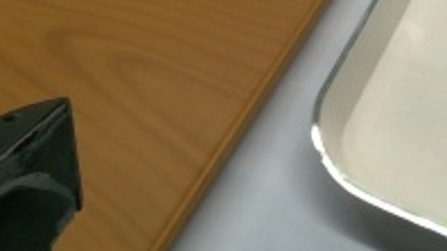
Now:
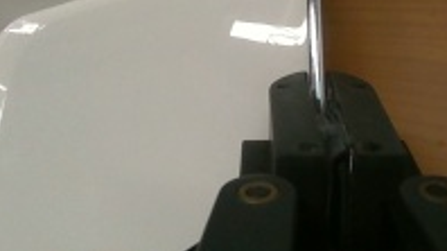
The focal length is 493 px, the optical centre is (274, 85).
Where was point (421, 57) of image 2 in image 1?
out of view
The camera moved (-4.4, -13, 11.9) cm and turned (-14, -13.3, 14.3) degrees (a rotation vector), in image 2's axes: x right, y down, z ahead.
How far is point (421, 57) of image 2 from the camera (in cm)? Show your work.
Match in image 1: out of view, so can't triangulate
Estimated depth ≈ 11.6 cm
